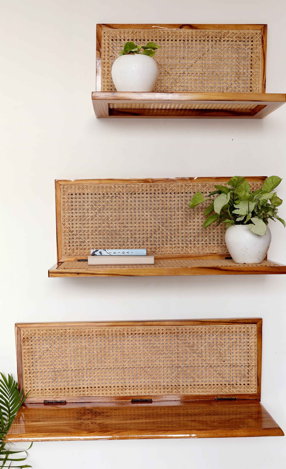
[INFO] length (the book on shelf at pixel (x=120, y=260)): 21 centimeters
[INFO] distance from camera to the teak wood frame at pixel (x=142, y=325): 164 centimeters
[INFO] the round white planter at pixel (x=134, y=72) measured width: 14 centimeters
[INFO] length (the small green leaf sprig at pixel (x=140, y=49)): 12 centimeters
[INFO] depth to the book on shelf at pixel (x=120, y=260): 151 centimeters
